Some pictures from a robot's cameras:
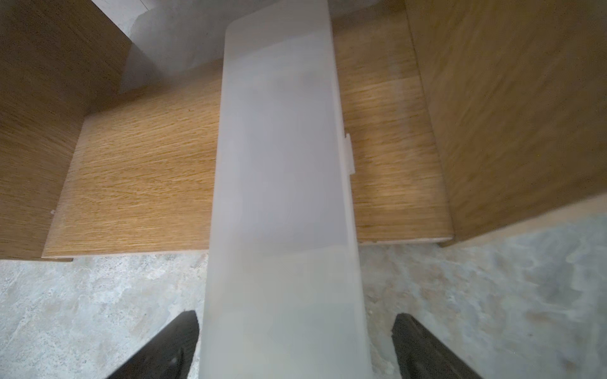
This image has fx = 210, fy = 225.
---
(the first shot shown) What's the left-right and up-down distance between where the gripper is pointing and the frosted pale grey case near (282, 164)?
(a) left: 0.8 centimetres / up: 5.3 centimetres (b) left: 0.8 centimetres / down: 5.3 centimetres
(a) left: 0.8 centimetres / up: 5.3 centimetres
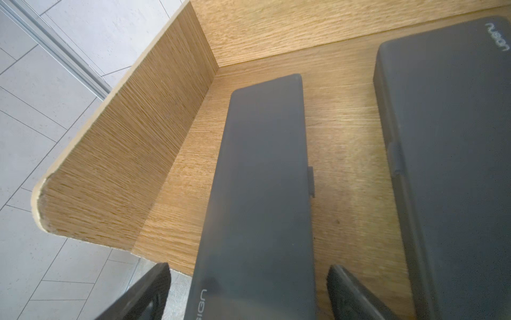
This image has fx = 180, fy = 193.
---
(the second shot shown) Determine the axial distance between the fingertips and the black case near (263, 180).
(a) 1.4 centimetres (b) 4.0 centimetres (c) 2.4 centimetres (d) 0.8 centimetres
(b) 4.0 centimetres
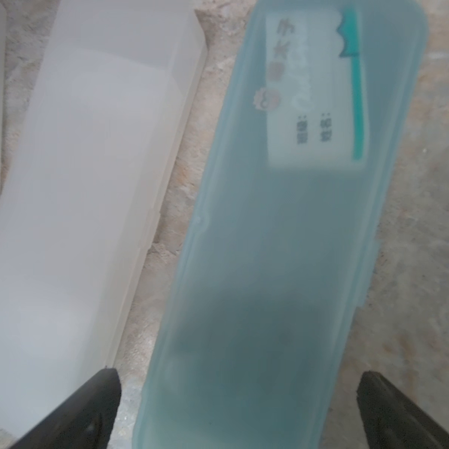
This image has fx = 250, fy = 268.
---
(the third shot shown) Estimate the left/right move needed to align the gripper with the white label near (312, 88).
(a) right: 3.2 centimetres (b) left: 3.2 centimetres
(a) right: 3.2 centimetres
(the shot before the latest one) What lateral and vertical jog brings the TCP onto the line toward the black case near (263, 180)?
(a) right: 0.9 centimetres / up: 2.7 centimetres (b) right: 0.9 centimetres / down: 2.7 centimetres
(a) right: 0.9 centimetres / up: 2.7 centimetres
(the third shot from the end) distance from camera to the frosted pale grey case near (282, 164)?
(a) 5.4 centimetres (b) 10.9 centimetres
(b) 10.9 centimetres
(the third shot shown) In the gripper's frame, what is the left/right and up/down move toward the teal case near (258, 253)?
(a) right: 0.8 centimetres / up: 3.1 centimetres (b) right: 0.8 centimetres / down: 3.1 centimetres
(a) right: 0.8 centimetres / up: 3.1 centimetres
